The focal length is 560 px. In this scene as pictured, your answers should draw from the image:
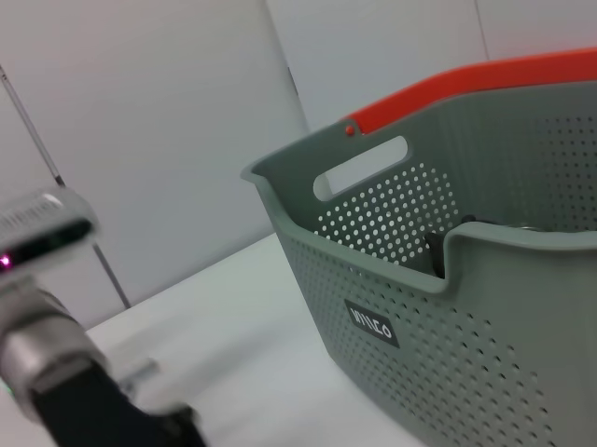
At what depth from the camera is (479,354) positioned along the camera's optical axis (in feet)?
0.910

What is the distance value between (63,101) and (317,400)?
1.751ft

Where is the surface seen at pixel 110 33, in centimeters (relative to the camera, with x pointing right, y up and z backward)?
(-26.0, 25.9, -76.6)

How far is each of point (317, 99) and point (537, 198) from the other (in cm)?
40.5

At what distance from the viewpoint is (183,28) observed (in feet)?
2.641

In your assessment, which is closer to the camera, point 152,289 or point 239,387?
point 239,387

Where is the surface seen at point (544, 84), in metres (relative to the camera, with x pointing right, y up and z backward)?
(0.202, 0.118, -0.479)

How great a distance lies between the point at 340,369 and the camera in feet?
1.652

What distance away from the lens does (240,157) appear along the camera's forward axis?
0.882m

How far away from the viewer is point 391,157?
76.2 centimetres

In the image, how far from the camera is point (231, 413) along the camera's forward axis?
0.520m

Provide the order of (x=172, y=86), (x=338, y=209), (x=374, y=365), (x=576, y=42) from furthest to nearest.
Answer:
(x=172, y=86)
(x=338, y=209)
(x=576, y=42)
(x=374, y=365)

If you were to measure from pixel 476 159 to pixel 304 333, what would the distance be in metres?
0.251

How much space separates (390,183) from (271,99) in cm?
38.3

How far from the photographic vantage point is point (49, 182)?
2.547ft

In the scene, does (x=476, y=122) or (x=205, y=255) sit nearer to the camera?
(x=476, y=122)

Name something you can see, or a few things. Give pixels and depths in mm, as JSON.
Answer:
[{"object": "orange-red rim strip", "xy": [466, 83], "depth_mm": 542}]

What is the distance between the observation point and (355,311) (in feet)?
1.253
